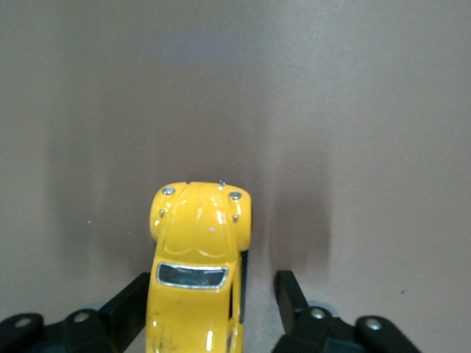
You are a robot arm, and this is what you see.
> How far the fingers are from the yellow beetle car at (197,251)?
About 5.9 cm straight-line.
